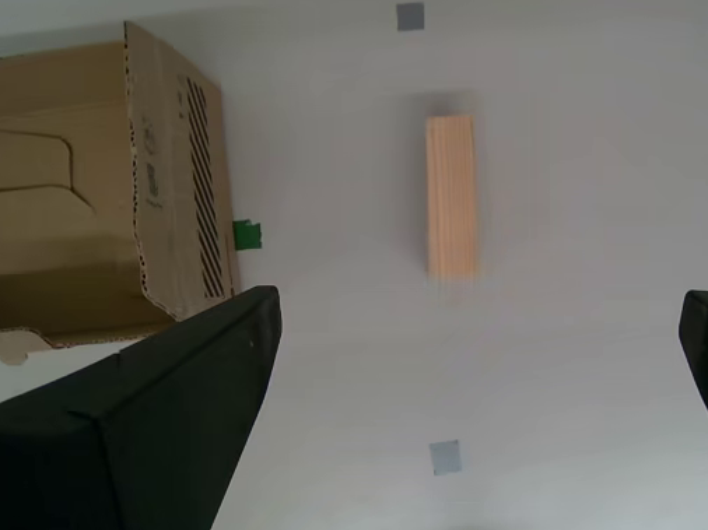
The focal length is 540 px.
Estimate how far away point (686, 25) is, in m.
0.475
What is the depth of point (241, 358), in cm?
8.8
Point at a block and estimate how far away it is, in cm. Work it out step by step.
Position in the image: (452, 196)
Opposite edges: (450, 112), (453, 278)
Size in the image = sqrt((453 - 450)**2 + (278 - 112)**2) = 166 px
Physical size ~ 12.5 cm
Distance = focal length * physical size / size in the image = 540 * 12.5 / 166 = 40.7 cm
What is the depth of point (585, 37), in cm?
47.6
